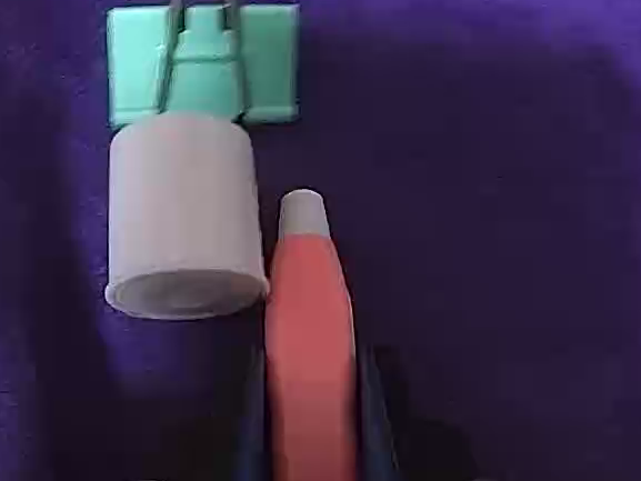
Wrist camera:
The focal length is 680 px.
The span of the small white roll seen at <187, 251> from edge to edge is 1.1 inches.
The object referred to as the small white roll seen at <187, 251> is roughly 1.5 inches long.
